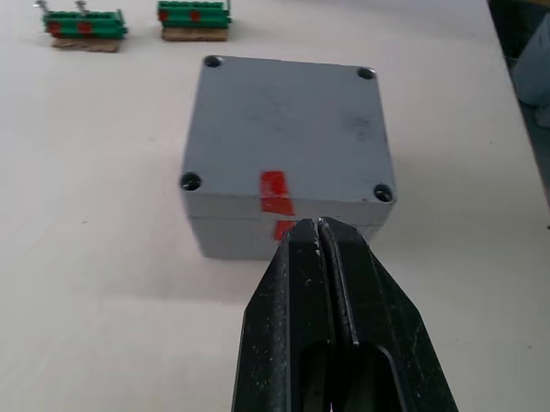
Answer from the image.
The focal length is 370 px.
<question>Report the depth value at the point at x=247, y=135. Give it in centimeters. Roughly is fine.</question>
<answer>13 centimeters</answer>
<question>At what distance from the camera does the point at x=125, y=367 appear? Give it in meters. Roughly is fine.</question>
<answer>0.14 meters</answer>
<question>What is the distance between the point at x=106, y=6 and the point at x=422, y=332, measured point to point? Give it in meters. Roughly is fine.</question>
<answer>0.29 meters</answer>
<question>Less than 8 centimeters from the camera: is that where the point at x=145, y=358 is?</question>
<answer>no</answer>
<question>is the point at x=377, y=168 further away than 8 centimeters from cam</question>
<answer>yes</answer>
